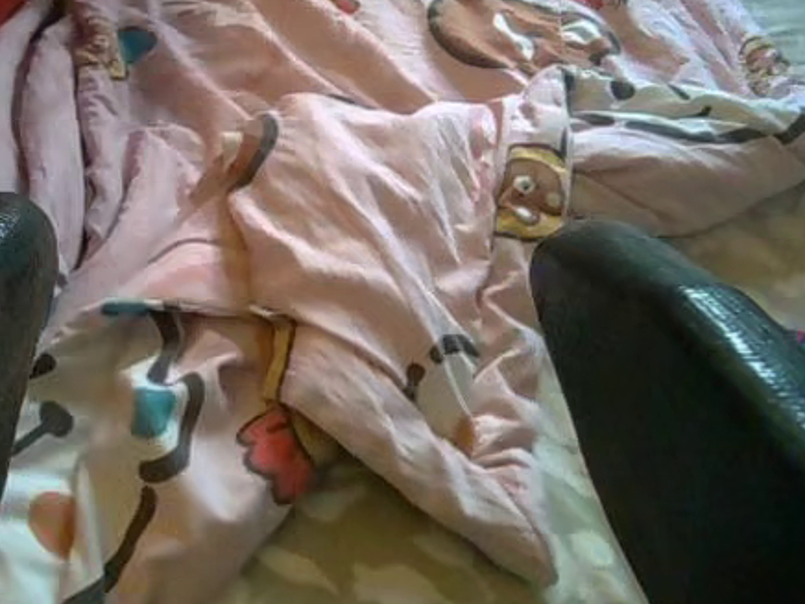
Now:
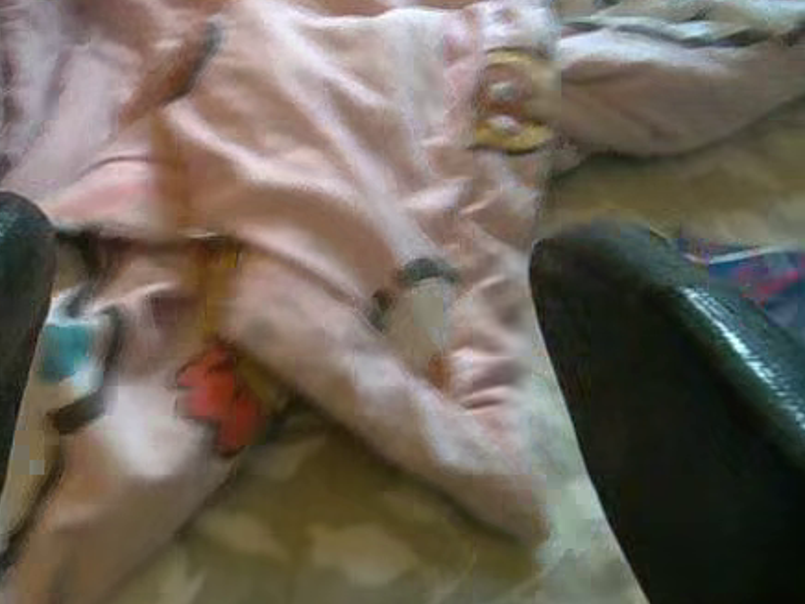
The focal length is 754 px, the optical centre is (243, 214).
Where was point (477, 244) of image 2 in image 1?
[497, 322]
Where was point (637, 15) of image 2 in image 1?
[646, 112]
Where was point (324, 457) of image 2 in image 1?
[364, 503]
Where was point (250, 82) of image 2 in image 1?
[302, 177]
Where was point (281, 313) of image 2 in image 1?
[331, 383]
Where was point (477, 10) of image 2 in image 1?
[501, 104]
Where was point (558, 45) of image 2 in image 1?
[573, 142]
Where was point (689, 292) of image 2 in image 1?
on the gripper
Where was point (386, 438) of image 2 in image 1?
[417, 492]
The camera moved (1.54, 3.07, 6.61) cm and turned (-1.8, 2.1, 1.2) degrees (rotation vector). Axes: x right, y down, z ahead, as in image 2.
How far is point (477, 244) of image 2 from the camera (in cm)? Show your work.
Same point in image 1: (497, 322)
Lens distortion: small
Corrected for the turn = (497, 322) rotated by (1.8, -2.1, -1.2) degrees = (468, 292)
Parallax in y = 292 − 244 = 48 px
Pixels from centre = 292 − 214 = 78 px
Depth = (focal length × move down − pixels from centre × move ahead) / parallax = (754 × 3.07 − 78 × 6.61) / 48 = (2314.78 − 515.58) / 48 = 1799.2 / 48 = 37.5 cm
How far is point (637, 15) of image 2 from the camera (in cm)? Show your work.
Same point in image 1: (646, 112)
Lens distortion: small
Corrected for the turn = (646, 112) rotated by (1.8, -2.1, -1.2) degrees = (611, 82)
Parallax in y = 82 − 15 = 67 px
Pixels from centre = 82 − 214 = -132 px
Depth = (focal length × move down − pixels from centre × move ahead) / parallax = (754 × 3.07 − (-132) × 6.61) / 67 = (2314.78 − (-872.52)) / 67 = 3187.3 / 67 = 47.6 cm
